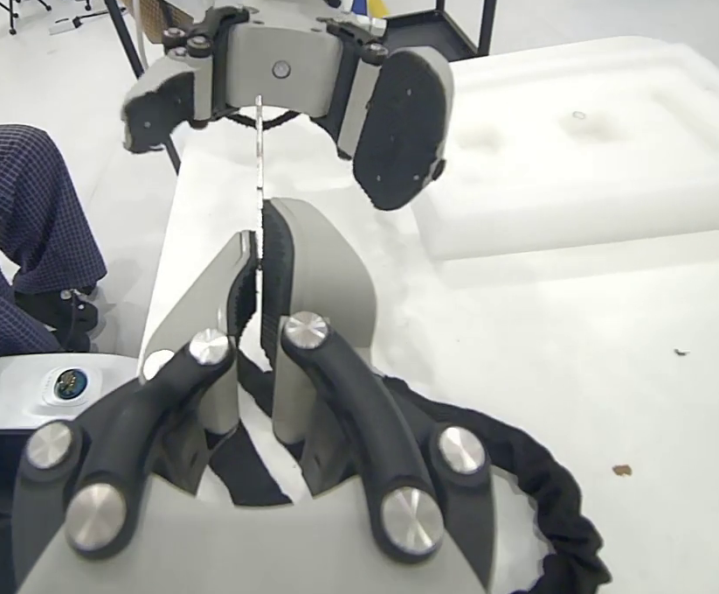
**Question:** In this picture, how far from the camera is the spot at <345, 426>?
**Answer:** Depth: 8.0cm.

